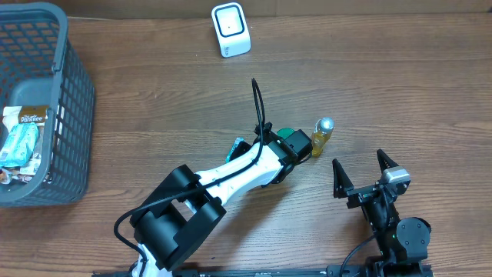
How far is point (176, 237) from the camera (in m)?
0.464
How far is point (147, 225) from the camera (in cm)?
47.9
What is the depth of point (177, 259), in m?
0.461
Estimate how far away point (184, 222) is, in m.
0.495
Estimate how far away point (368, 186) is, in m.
0.684
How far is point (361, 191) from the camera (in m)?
0.680
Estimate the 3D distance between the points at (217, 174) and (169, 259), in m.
0.132
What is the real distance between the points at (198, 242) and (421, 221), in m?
0.382
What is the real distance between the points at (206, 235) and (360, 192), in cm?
34.4
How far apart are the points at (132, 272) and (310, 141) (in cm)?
42.3
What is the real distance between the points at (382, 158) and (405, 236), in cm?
20.5
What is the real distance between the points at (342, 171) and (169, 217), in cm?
37.8
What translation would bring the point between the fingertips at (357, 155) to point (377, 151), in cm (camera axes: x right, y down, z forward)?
4.6, -0.8, 0.9
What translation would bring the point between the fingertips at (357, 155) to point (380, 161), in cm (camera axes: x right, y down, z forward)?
5.1, 1.4, 0.9
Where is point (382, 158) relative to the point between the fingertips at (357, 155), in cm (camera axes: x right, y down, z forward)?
5.4, 0.7, 0.4
